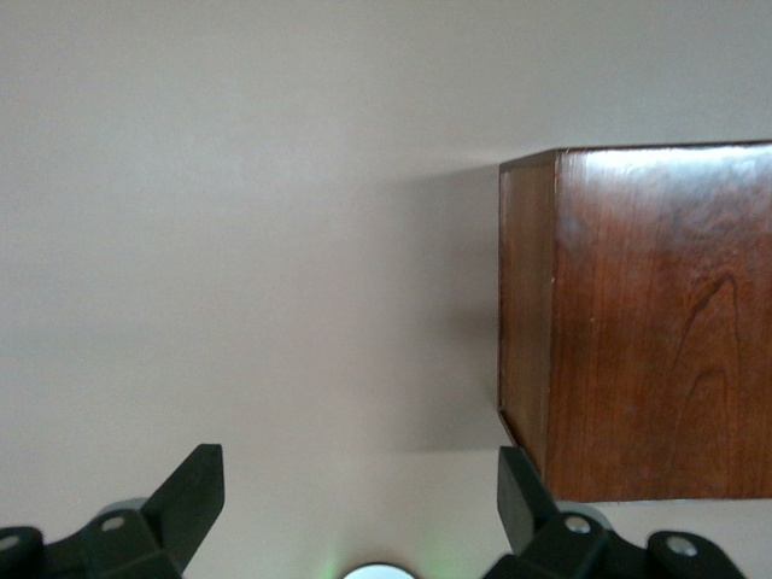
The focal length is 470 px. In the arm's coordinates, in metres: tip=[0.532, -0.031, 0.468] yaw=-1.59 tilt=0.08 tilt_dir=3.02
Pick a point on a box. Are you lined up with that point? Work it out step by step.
Box: pixel (650, 314)
Going straight down, the gripper lands at: (385, 280)
Gap right in the picture ~ 0.248 m
Gap up in the picture ~ -0.006 m
Picture right, in the arm's axes = (cos(yaw), sin(yaw)) = (cos(-1.59), sin(-1.59)) = (-0.019, -1.000)
Picture up, in the arm's axes = (-sin(yaw), cos(yaw)) = (1.000, -0.019)
Move = gap right * picture right + gap up * picture up = 0.248 * (-0.019, -1.000) + (-0.006) * (1.000, -0.019) = (-0.011, -0.248) m
Goal = tip + move = (0.532, -0.031) + (-0.011, -0.248) = (0.521, -0.279) m
Distance to move = sqrt((-0.011)**2 + (-0.248)**2) = 0.248 m
Lined up (within 0.02 m)? 0.248 >= 0.02, so no
